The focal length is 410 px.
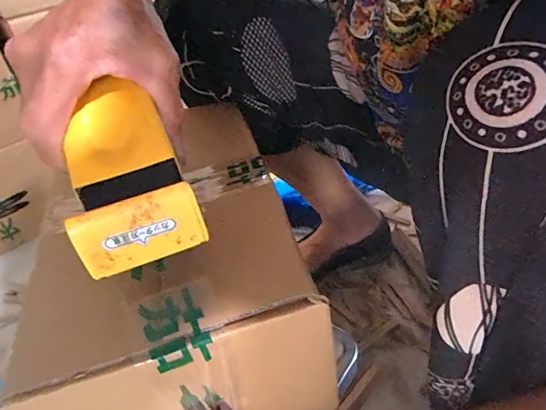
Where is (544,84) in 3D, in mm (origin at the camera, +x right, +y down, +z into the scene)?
(88, -39, 135)

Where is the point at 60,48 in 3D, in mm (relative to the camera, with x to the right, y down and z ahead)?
(-113, -84, 226)

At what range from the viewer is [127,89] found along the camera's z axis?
0.25 m

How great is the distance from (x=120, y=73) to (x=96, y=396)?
180mm

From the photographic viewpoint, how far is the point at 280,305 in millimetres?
229

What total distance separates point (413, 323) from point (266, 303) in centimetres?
40.2

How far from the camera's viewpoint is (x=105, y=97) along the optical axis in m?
0.25

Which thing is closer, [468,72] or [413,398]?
[468,72]

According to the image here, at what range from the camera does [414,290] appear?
59.7cm

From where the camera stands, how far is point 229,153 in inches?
14.81

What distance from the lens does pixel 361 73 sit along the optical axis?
0.32 m

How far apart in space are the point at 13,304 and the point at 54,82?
574 millimetres

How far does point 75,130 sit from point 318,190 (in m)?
0.36

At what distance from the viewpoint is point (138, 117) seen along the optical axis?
247 millimetres

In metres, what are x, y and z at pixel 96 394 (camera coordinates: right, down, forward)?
(-0.093, 0.100, 0.218)

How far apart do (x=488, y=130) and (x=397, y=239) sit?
1.734 feet

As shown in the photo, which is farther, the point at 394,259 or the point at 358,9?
the point at 394,259

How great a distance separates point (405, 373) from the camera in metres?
0.51

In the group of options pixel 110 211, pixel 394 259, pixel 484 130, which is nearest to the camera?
pixel 484 130

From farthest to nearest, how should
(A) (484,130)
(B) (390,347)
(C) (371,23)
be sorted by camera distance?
(B) (390,347) → (C) (371,23) → (A) (484,130)

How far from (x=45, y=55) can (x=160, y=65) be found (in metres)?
0.06

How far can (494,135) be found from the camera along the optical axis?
0.14 meters
